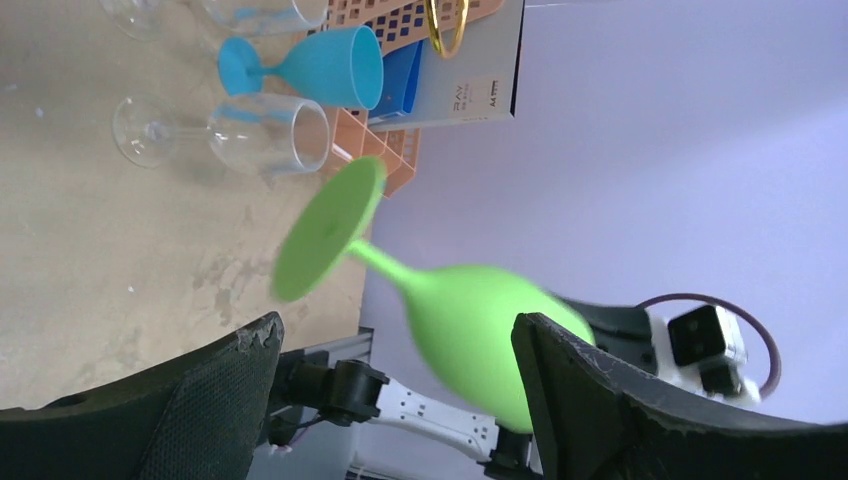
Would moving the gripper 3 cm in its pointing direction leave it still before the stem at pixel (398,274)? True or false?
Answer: True
